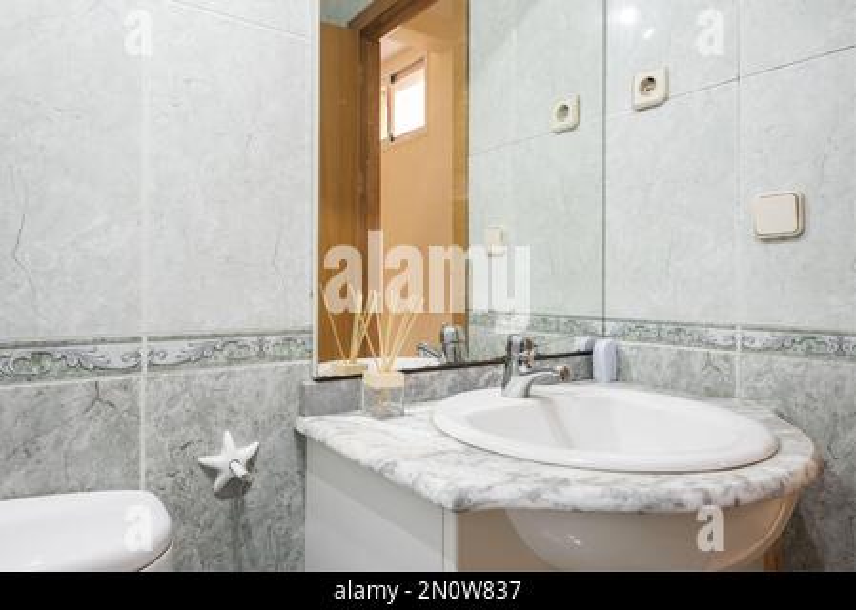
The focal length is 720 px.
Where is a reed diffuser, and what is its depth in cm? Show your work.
Pixel: (386, 361)
Opposite edges: (380, 418), (397, 302)
Span in pixels = √((397 − 380)² + (418 − 302)²) = 117 px
True span ≈ 22.9 cm
Depth = focal length × true span ÷ span in pixels = 720 × 22.9 ÷ 117 = 140.9 cm
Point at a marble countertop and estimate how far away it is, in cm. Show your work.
Pixel: (553, 483)
Opposite edges: (298, 429), (809, 483)
Span in pixels = √((809 − 298)² + (483 − 429)²) = 514 px
True span ≈ 75.6 cm
Depth = focal length × true span ÷ span in pixels = 720 × 75.6 ÷ 514 = 105.9 cm
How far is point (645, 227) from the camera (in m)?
1.800
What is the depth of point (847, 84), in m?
1.392
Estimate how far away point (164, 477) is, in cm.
129.7
